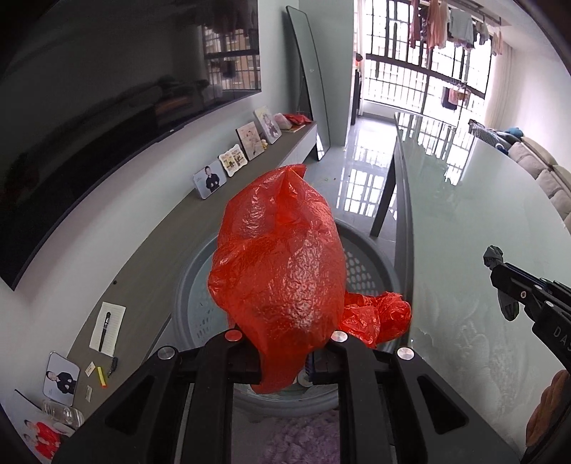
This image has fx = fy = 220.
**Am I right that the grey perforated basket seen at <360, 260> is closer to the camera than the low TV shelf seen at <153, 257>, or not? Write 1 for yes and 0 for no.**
1

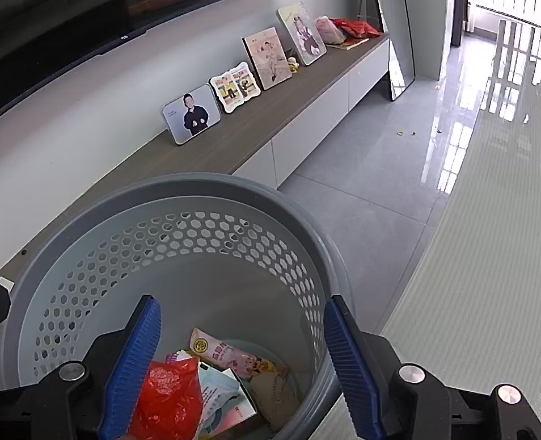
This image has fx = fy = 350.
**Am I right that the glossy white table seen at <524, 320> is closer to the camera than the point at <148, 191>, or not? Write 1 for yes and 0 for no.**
1

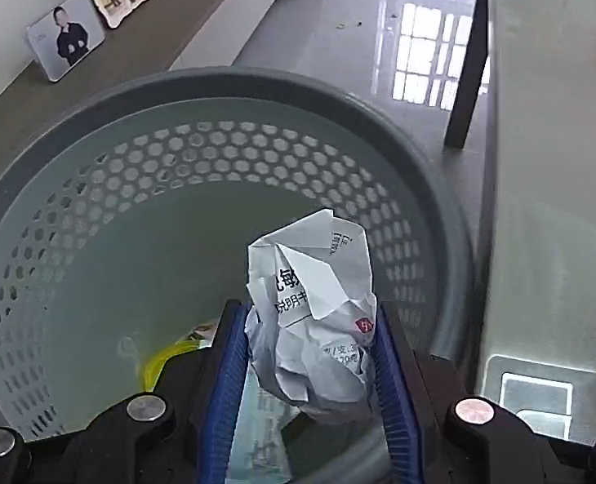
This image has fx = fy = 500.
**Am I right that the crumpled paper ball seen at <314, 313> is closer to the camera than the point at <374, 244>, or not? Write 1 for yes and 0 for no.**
1

